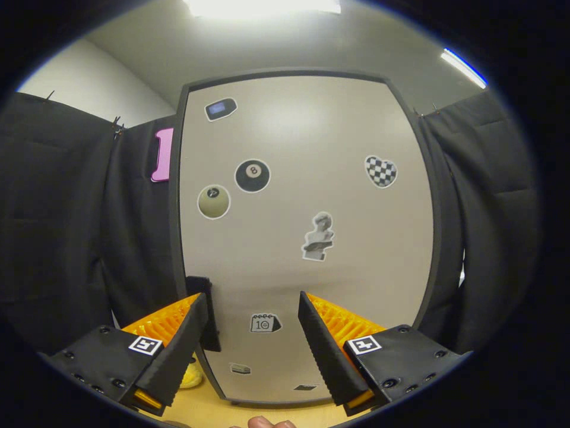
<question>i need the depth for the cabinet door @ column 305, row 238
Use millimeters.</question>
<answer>227 millimeters</answer>
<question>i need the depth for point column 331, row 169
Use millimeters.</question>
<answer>230 millimeters</answer>
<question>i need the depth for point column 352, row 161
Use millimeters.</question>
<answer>230 millimeters</answer>
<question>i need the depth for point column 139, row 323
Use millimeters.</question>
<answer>70 millimeters</answer>
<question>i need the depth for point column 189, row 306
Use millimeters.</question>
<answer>110 millimeters</answer>
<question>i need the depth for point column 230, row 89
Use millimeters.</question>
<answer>243 millimeters</answer>
